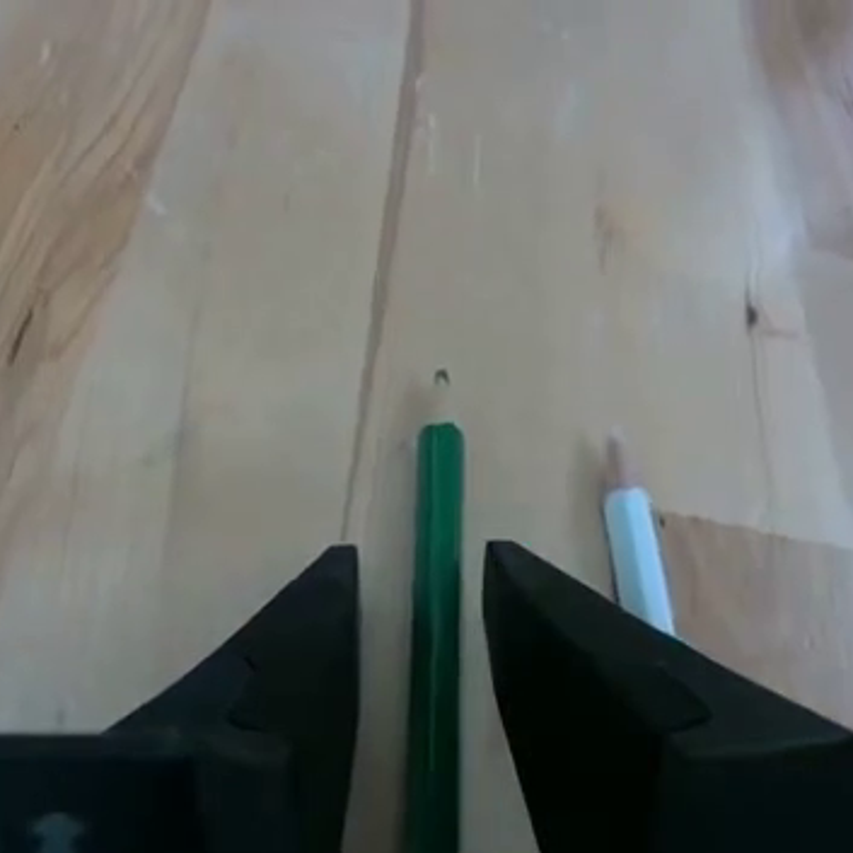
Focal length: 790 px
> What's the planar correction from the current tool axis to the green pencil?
Right 0cm; down 2cm
